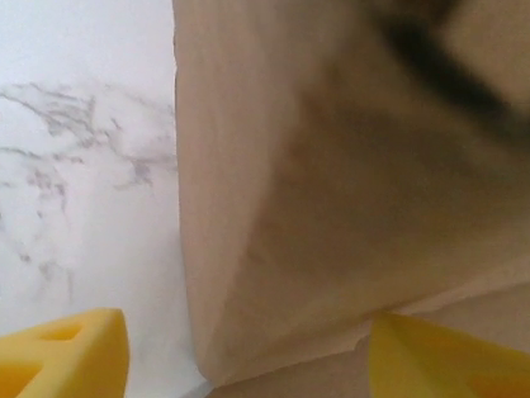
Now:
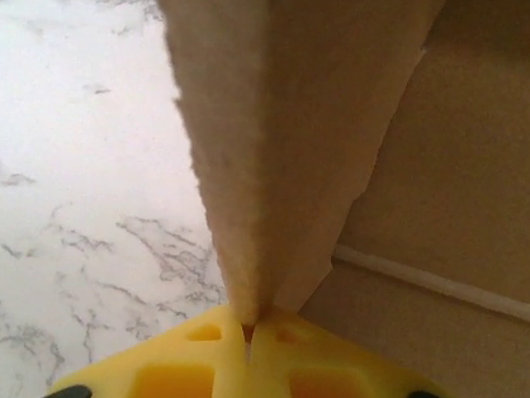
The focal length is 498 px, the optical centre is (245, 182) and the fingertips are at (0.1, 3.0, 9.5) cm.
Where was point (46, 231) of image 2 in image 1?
out of view
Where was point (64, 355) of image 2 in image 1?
out of view
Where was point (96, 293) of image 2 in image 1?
out of view
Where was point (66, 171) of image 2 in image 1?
out of view
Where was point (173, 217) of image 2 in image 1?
[50, 78]
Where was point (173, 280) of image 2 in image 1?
[62, 133]
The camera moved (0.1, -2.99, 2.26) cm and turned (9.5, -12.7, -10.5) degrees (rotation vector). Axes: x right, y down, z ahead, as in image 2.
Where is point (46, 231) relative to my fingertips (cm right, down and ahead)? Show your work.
Match in image 1: out of view, so can't triangulate
Estimated depth ≈ 18.6 cm
Right of the camera = (x − centre x) × depth / focal length = (46 − 245) × 18.6 / 498 = -7.4 cm
Down from the camera = (y − centre y) × depth / focal length = (231 − 182) × 18.6 / 498 = 1.8 cm
Offset = (right, down, depth) − fingertips = (-7.4, 1.8, 18.6) − (0.1, 3.0, 9.5) = (-7.5, -1.2, 9.1) cm
Would the fingertips close on that exact spot? no
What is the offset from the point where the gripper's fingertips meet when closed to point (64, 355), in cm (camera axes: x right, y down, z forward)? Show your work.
Match in image 1: out of view, so can't triangulate
Estimated depth ≈ 16.3 cm
Right of the camera = (x − centre x) × depth / focal length = (64 − 245) × 16.3 / 498 = -5.9 cm
Down from the camera = (y − centre y) × depth / focal length = (355 − 182) × 16.3 / 498 = 5.7 cm
Offset = (right, down, depth) − fingertips = (-5.9, 5.7, 16.3) − (0.1, 3.0, 9.5) = (-6.0, 2.7, 6.8) cm
Would the fingertips close on that exact spot? no
